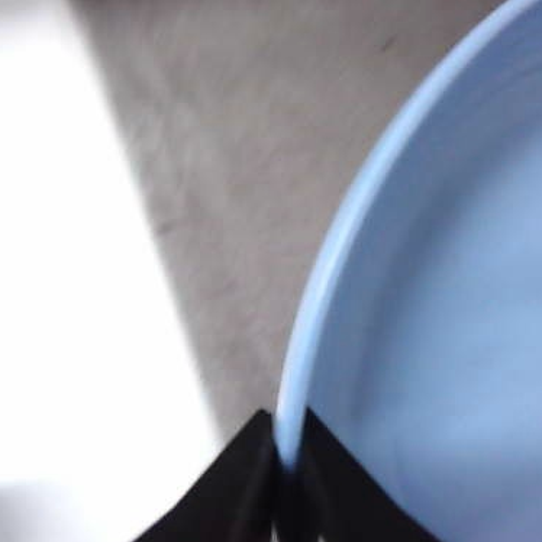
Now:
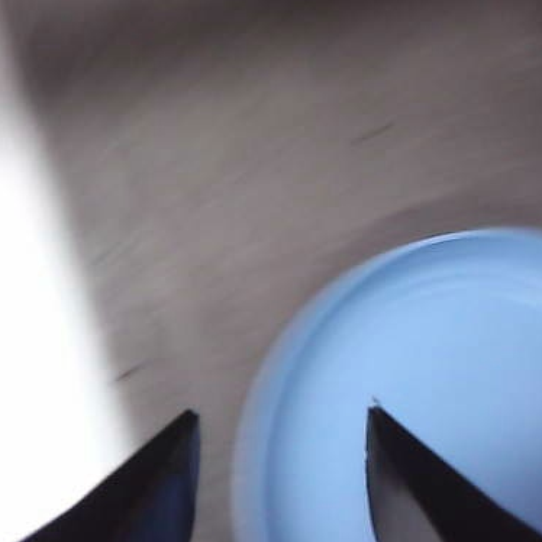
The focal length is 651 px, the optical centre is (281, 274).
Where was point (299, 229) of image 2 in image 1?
[316, 115]
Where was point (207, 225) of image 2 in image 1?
[236, 109]
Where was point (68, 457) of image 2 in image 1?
[114, 298]
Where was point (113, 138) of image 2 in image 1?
[153, 33]
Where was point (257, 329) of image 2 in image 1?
[278, 197]
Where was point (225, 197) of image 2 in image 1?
[251, 86]
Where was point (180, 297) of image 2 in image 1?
[211, 169]
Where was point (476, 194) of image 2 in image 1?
hidden
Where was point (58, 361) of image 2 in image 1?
[105, 219]
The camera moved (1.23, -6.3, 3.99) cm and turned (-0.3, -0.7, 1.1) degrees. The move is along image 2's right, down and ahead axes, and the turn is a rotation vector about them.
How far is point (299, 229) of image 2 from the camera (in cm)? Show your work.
Same point in image 1: (316, 115)
Lens distortion: small
Without the rotation = (316, 115) rotated by (0.3, 0.7, -1.1) degrees = (321, 111)
Shift in y = 111 − 229 = -118 px
Pixels from centre = 111 − 274 = -163 px
Depth = (focal length × move down − pixels from centre × move ahead) / shift = (651 × (-6.3) − (-163) × 3.99) / (-118) = (-4101.3 − (-650.37)) / (-118) = -3450.93 / (-118) = 29.2 cm
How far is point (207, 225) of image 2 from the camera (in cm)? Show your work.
Same point in image 1: (236, 109)
Lens distortion: small
Without the rotation = (236, 109) rotated by (0.3, 0.7, -1.1) degrees = (241, 106)
Shift in y = 106 − 225 = -119 px
Pixels from centre = 106 − 274 = -168 px
Depth = (focal length × move down − pixels from centre × move ahead) / shift = (651 × (-6.3) − (-168) × 3.99) / (-119) = (-4101.3 − (-670.32)) / (-119) = -3430.98 / (-119) = 28.8 cm
